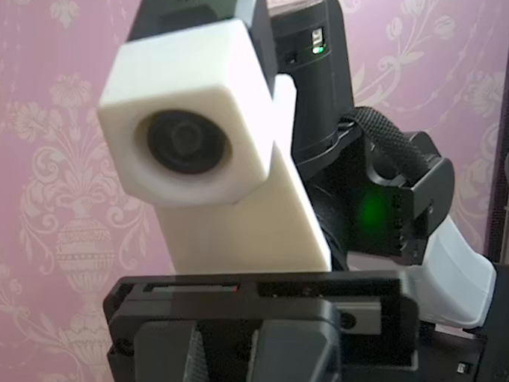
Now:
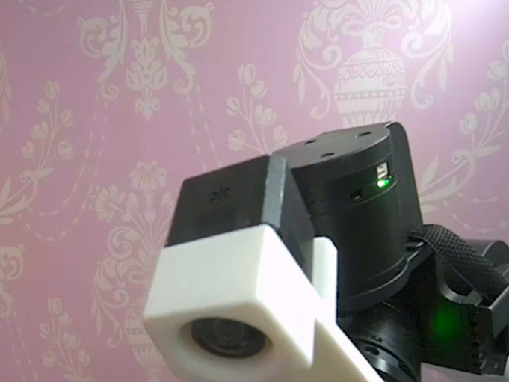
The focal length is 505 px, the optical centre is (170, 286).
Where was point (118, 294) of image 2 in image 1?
[47, 219]
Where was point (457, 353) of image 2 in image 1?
moved
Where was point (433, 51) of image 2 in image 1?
out of view
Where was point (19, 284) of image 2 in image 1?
out of view
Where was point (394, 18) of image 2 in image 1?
out of view
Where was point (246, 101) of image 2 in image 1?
hidden
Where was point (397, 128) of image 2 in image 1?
moved
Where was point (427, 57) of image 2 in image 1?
out of view
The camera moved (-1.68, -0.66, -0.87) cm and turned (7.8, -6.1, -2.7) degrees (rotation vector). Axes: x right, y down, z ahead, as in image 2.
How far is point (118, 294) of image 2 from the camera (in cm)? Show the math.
Same point in image 1: (47, 219)
Lens distortion: small
Corrected for the turn = (47, 219) rotated by (-7.8, 6.1, 2.7) degrees = (105, 285)
Parallax in x = 105 − 118 = -13 px
Pixels from centre = 105 − 170 = -65 px
Depth = (focal length × move right − pixels from centre × move ahead) ÷ parallax = (505 × (-1.68) − (-65) × (-0.87)) ÷ (-13) = (-848.4 − 56.55) ÷ (-13) = -904.95 ÷ (-13) = 69.6 cm
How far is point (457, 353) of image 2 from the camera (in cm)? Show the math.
Same point in image 1: it moved, so can't triangulate
Estimated depth ≈ 23.7 cm
